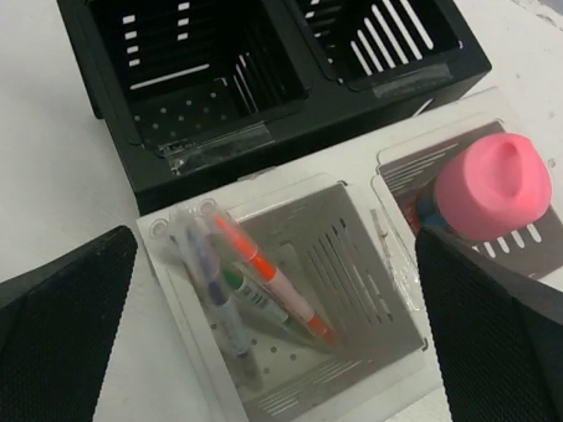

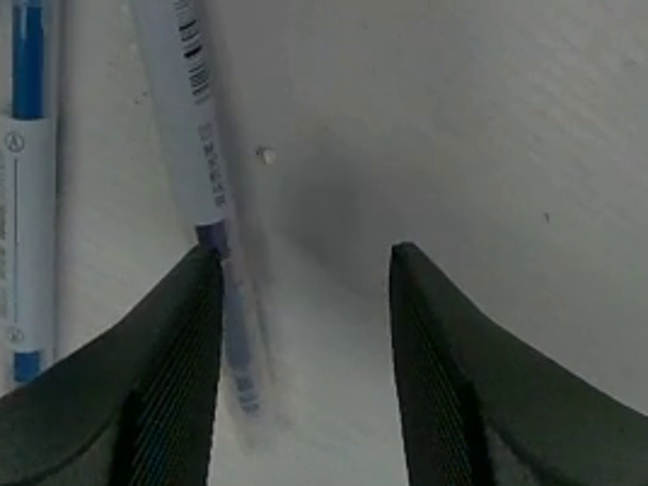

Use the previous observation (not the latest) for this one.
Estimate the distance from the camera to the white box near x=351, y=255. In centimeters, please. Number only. 22.4
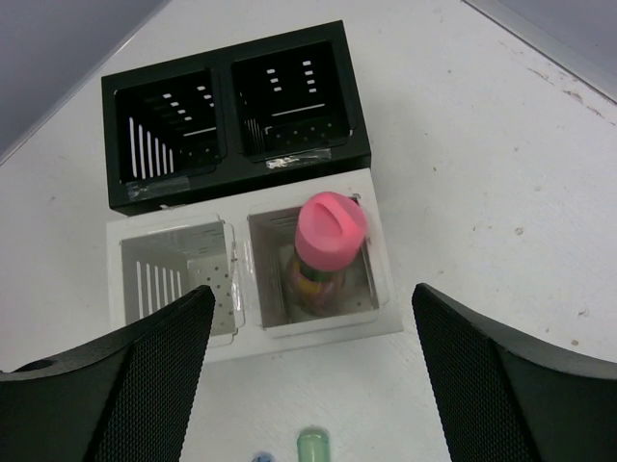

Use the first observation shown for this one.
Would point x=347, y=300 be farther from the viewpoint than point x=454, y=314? Yep.
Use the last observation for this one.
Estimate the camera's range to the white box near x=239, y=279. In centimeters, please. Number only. 24.2
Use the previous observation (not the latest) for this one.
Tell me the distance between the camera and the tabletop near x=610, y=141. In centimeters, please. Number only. 15.9
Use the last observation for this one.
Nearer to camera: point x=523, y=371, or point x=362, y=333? point x=523, y=371
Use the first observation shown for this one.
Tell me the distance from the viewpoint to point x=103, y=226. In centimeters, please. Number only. 30.7
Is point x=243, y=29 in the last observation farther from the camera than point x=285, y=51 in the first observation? Yep.
